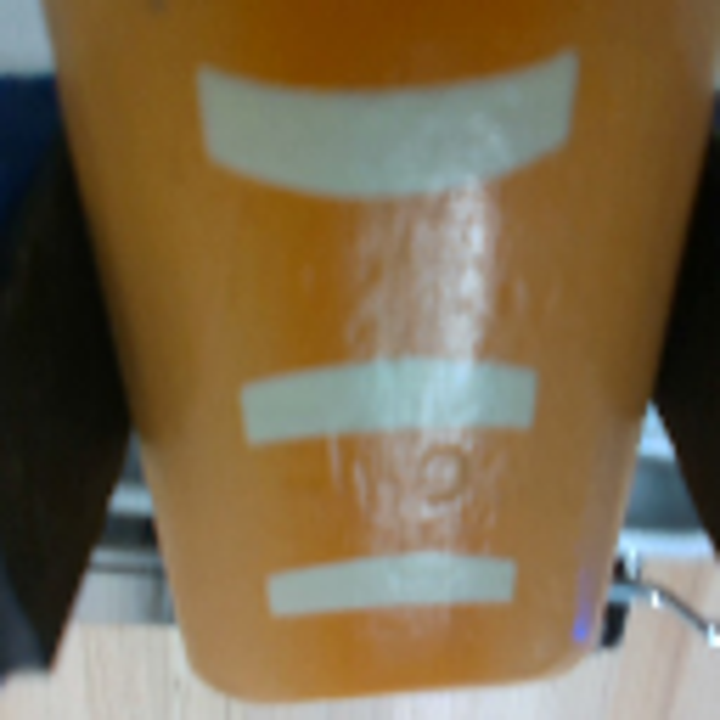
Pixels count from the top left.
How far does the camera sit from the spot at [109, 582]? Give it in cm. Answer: 21.6 cm
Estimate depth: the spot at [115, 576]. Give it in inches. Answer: 8.5 in
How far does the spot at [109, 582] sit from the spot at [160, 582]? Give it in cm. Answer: 1.5 cm
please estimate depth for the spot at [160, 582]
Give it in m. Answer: 0.217 m
